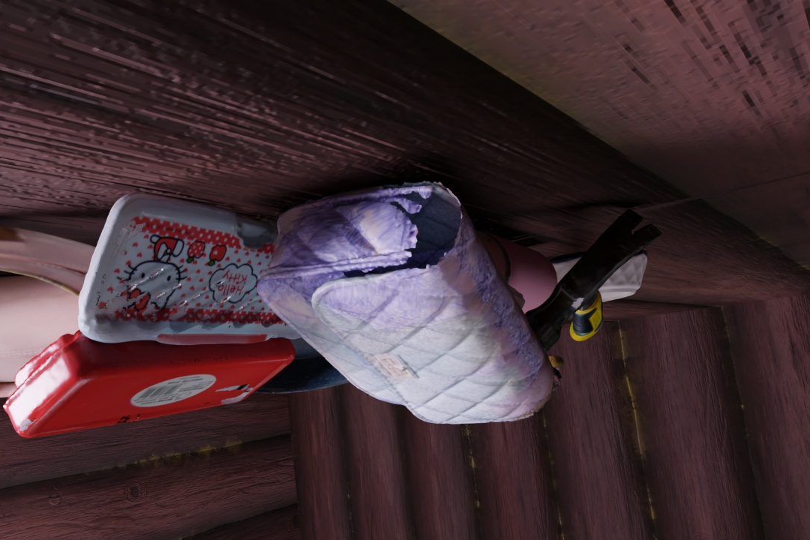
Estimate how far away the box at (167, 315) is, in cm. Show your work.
Edges: (28, 361), (291, 361)
Physical size ≈ 16.4 cm
Apparent size = 291 − 28 = 263 px
Focal length ≈ 690 px
Distance = focal length × physical size ÷ apparent size = 690 × 16.4 ÷ 263 = 43.0 cm
